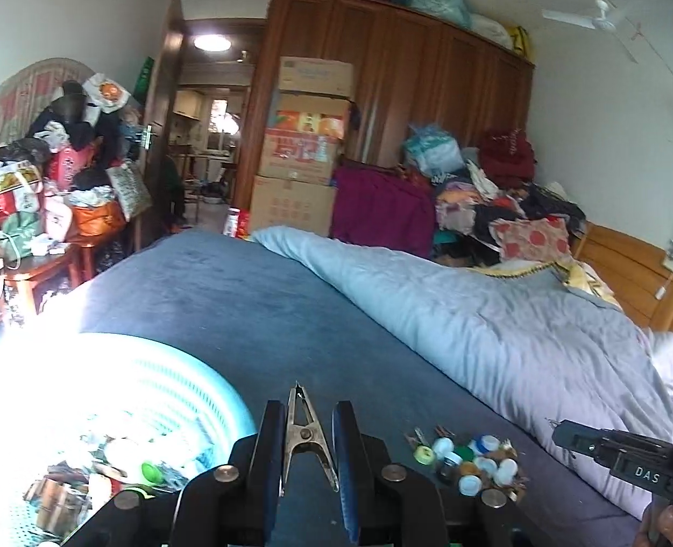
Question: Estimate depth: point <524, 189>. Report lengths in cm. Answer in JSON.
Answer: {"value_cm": 168.0}

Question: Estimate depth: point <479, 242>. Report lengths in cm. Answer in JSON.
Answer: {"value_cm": 165.5}

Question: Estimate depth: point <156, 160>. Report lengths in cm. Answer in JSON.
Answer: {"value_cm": 227.1}

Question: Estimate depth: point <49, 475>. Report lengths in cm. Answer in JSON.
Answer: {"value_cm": 19.9}

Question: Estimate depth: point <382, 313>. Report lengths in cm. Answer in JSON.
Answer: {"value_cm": 84.2}

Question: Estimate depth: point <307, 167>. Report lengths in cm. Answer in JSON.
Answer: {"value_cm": 174.7}

